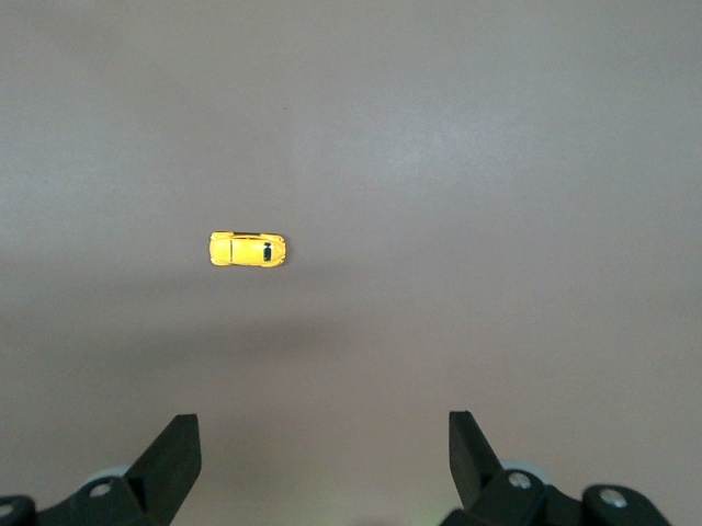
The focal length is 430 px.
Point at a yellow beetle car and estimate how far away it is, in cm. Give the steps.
Pixel: (247, 249)
Edge pixels: (209, 248), (285, 250)
Size in the image = √((285 - 209)² + (250 - 248)²) = 76 px
Actual size ≈ 10.2 cm
Depth = focal length × actual size / size in the image = 430 × 10.2 / 76 = 57.7 cm
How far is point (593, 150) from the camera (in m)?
0.580
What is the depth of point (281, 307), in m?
0.620
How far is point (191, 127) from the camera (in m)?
0.583
